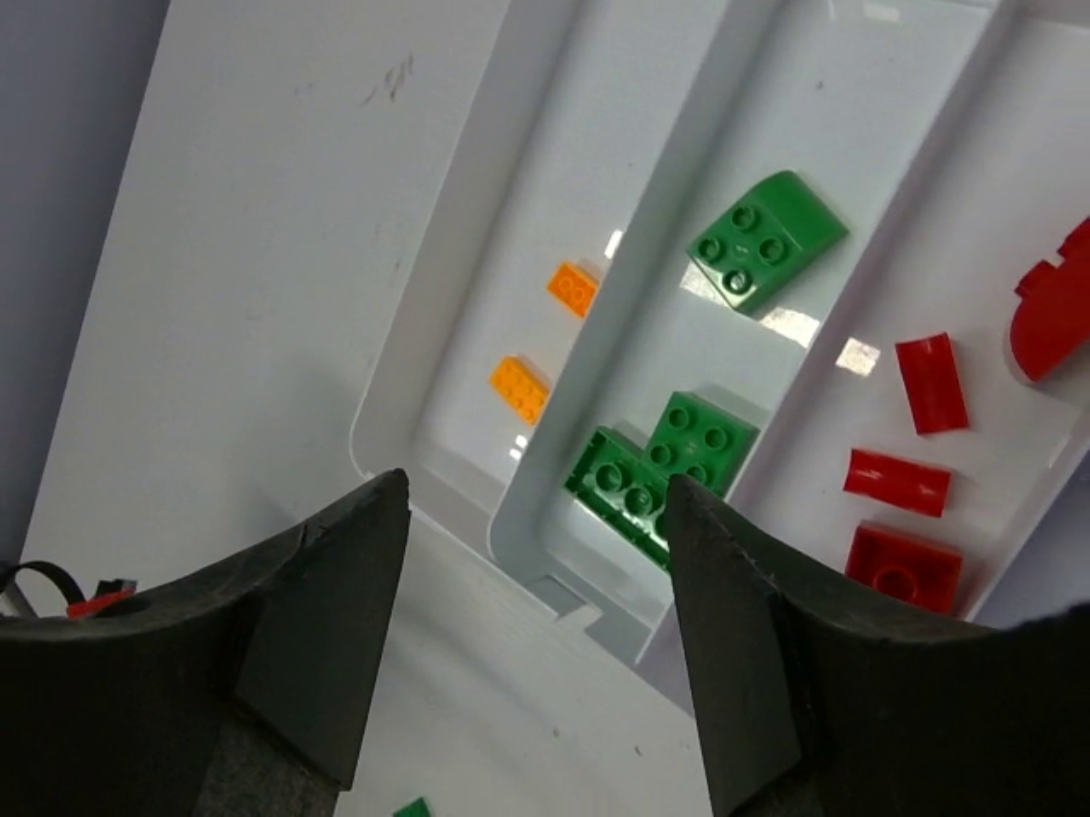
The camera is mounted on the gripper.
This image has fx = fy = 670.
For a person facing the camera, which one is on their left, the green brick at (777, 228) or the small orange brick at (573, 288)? The green brick
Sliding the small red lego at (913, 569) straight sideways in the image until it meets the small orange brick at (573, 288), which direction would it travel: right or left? Left
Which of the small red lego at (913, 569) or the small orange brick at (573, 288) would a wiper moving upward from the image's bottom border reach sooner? The small red lego
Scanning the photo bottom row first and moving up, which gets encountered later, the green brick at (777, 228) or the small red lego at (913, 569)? The green brick
